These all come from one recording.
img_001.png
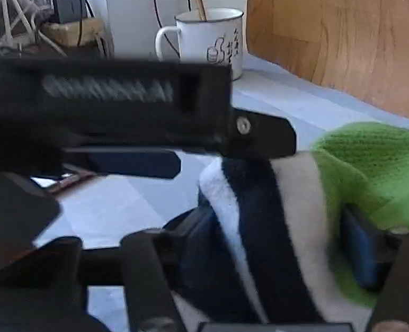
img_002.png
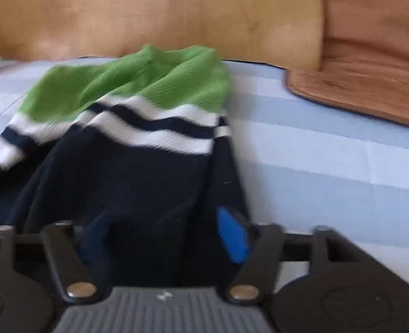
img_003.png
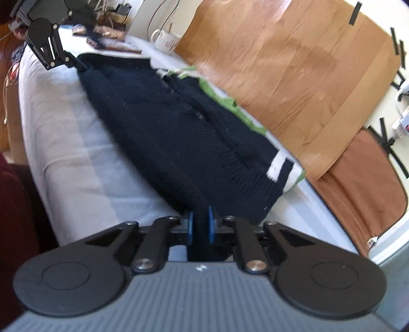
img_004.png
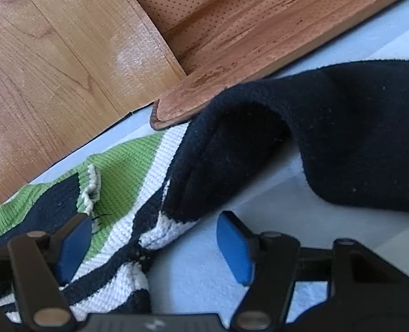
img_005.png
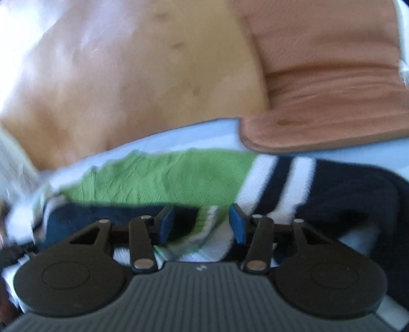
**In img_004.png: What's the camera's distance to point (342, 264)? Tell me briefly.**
82 mm from the camera.

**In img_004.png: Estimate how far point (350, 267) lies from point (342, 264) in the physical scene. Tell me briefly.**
Looks like 2 mm.

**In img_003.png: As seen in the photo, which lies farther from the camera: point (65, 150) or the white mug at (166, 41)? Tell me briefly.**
Farther: the white mug at (166, 41)

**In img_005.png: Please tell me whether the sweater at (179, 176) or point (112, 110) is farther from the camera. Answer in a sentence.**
I'd go with point (112, 110).

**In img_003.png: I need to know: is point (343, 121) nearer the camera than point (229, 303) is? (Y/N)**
N

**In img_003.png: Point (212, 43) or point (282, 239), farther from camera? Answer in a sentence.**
Point (212, 43) is farther.

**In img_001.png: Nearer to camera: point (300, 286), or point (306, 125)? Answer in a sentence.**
Pretty sure it's point (300, 286).

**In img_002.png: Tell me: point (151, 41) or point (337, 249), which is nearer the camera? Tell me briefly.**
Point (337, 249), by the look of it.

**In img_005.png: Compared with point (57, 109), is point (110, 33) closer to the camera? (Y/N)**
Y

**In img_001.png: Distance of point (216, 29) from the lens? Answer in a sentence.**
It's roughly 474 mm from the lens.

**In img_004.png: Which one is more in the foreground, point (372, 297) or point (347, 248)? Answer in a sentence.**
Point (372, 297) is nearer.

